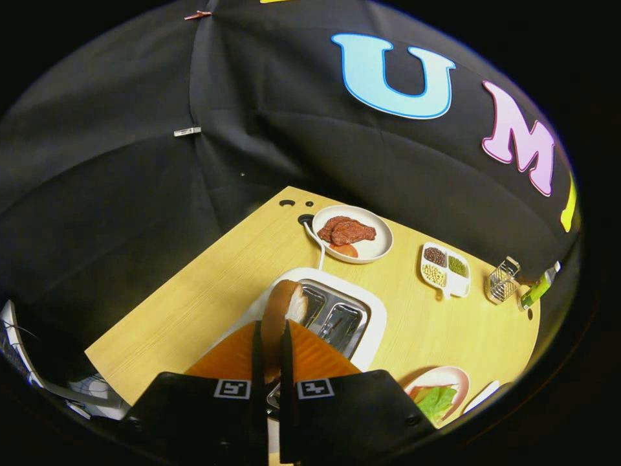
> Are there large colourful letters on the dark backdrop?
Yes, there are.
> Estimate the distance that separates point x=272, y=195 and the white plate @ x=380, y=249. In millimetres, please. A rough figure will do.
470
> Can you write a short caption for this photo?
A robot gripper holds a slice of bread over a toaster on a wooden table set with food.
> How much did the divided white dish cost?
The photo doesn't show its price.
